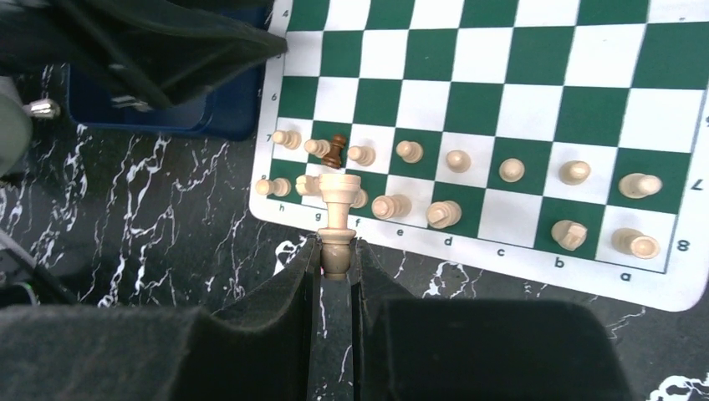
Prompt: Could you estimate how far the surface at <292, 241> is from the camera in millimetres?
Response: 324

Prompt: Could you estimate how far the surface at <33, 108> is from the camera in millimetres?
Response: 427

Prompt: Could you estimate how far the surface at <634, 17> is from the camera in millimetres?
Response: 221

